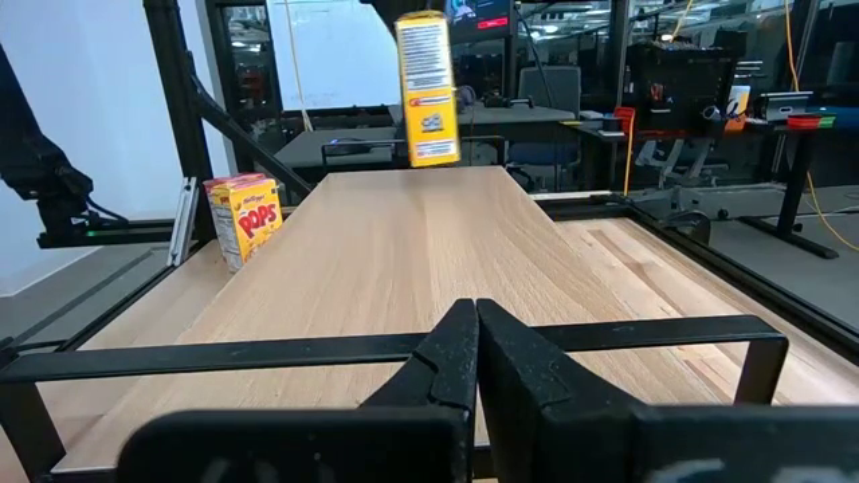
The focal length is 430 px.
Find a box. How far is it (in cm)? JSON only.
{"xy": [427, 86], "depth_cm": 36.8}
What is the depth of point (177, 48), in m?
0.645
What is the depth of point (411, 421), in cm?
3.4
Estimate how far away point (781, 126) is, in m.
2.386
